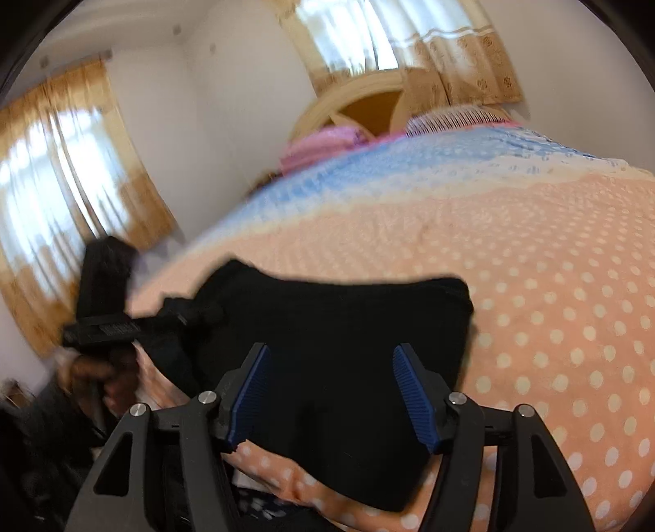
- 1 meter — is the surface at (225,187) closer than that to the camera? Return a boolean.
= false
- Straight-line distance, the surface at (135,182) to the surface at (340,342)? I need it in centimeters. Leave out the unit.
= 199.5
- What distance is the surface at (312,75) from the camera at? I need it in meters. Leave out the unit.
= 1.464
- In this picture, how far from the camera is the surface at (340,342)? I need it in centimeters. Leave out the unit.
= 16.2
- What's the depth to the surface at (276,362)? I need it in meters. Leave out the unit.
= 0.170
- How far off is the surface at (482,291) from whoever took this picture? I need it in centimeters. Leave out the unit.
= 14.9
